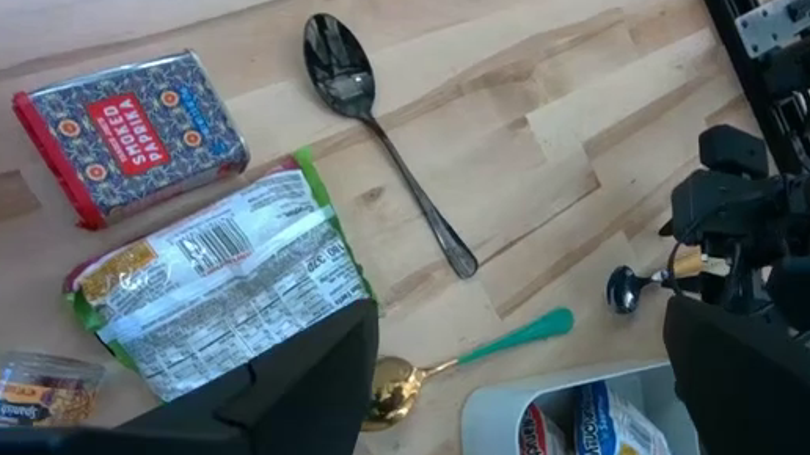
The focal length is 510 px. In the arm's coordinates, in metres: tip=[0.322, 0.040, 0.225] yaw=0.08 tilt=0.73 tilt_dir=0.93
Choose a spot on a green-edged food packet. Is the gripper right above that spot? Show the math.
Green-edged food packet: at (214, 287)
Where the gripper would land: (299, 319)
Error right in the picture ≈ -0.051 m
Error up in the picture ≈ 0.015 m
Picture right, in the arm's axes = (cos(yaw), sin(yaw)) = (cos(0.08), sin(0.08)) = (0.997, 0.080)
Picture up, in the arm's axes = (-sin(yaw), cos(yaw)) = (-0.080, 0.997)
Move = error right × picture right + error up × picture up = -0.051 × (0.997, 0.080) + 0.015 × (-0.080, 0.997) = (-0.052, 0.011) m
Target = tip + move = (0.322, 0.040) + (-0.052, 0.011) = (0.270, 0.051) m
Length of the move = √((-0.052)² + 0.011²) = 0.053 m
Lined up (within 0.02 m)? 0.053 ≥ 0.02, so no
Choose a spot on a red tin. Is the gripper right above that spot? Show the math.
Red tin: at (127, 131)
Where the gripper would land: (299, 319)
Error right in the picture ≈ -0.094 m
Error up in the picture ≈ 0.090 m
Picture right, in the arm's axes = (cos(yaw), sin(yaw)) = (cos(0.08), sin(0.08)) = (0.997, 0.080)
Picture up, in the arm's axes = (-sin(yaw), cos(yaw)) = (-0.080, 0.997)
Move = error right × picture right + error up × picture up = -0.094 × (0.997, 0.080) + 0.090 × (-0.080, 0.997) = (-0.101, 0.082) m
Target = tip + move = (0.322, 0.040) + (-0.101, 0.082) = (0.221, 0.122) m
Length of the move = √((-0.101)² + 0.082²) = 0.130 m
Lined up (within 0.02 m)? 0.130 ≥ 0.02, so no
